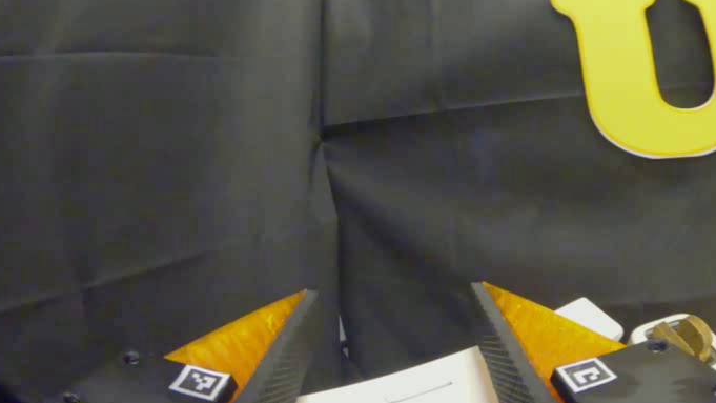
Question: How far is the surface at column 360, row 169 from me, looking through this camera?
1: 71 centimeters
2: 36 centimeters
Answer: 1

Question: Estimate the camera's range to the surface at column 197, row 96.
1: 53 centimeters
2: 28 centimeters
Answer: 1

Question: How far is the surface at column 237, row 192 from where the picture was taken?
1: 34 centimeters
2: 62 centimeters
3: 208 centimeters
4: 113 centimeters
Answer: 2

Question: how far away is the surface at column 495, row 308 from the camera in this shot
1: 18 centimeters
2: 13 centimeters
Answer: 2

